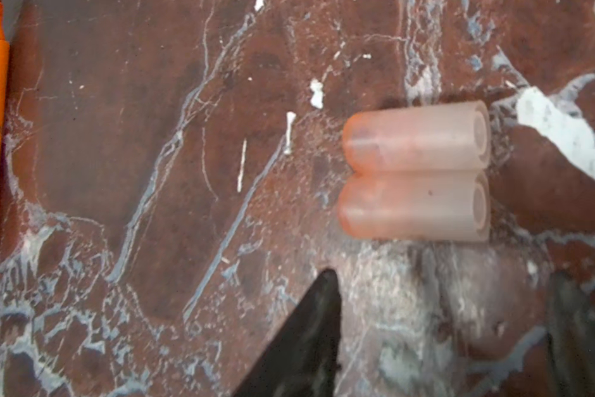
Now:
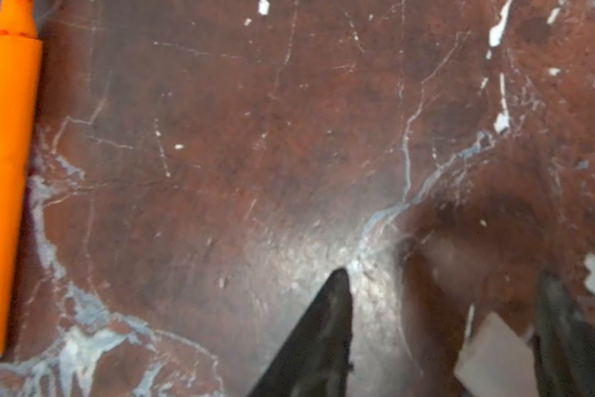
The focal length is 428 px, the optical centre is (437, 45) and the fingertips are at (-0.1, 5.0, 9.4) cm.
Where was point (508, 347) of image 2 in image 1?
[266, 164]
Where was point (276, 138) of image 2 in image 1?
[133, 62]
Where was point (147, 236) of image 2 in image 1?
[66, 154]
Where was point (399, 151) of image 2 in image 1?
[201, 45]
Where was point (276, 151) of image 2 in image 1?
[133, 71]
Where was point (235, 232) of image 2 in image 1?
[112, 135]
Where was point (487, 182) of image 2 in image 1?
[251, 49]
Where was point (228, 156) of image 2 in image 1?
[108, 84]
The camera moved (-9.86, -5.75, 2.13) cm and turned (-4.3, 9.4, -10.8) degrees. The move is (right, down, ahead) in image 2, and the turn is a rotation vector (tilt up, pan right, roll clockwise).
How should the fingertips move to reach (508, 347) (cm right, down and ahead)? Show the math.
Same point in image 1: (266, 164)
Lens distortion: small
With the camera's turn undone = (266, 164) rotated by (4.3, -9.4, 10.8) degrees = (164, 96)
Disparity in x = 164 - 508 = -344 px
Pixels from centre = 164 - 437 = -273 px
Depth = (focal length · move right - pixels from centre · move ahead) / disparity = (428 · (-9.86) - (-273) · 2.13) / (-344) = (-4220.08 - (-581.49)) / (-344) = -3638.59 / (-344) = 10.6 cm
Right of the camera ≈ 1.8 cm
Down from the camera ≈ 7.0 cm
From the fingertips = (right, down, depth) - fingertips = (1.8, 7.0, 10.6) - (-0.1, 5.0, 9.4) = (1.9, 2.0, 1.2) cm
Is that point where the fingertips would close? no
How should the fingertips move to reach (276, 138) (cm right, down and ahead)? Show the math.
Same point in image 1: (133, 62)
Lens distortion: small
With the camera's turn undone = (133, 62) rotated by (4.3, -9.4, 10.8) degrees = (16, -43)
Disparity in x = 16 - 276 = -260 px
Pixels from centre = 16 - 437 = -421 px
Depth = (focal length · move right - pixels from centre · move ahead) / disparity = (428 · (-9.86) - (-421) · 2.13) / (-260) = (-4220.08 - (-896.73)) / (-260) = -3323.35 / (-260) = 12.8 cm
Right of the camera ≈ -4.8 cm
Down from the camera ≈ 2.6 cm
From the fingertips = (right, down, depth) - fingertips = (-4.8, 2.6, 12.8) - (-0.1, 5.0, 9.4) = (-4.7, -2.4, 3.4) cm
Is that point where the fingertips would close? no
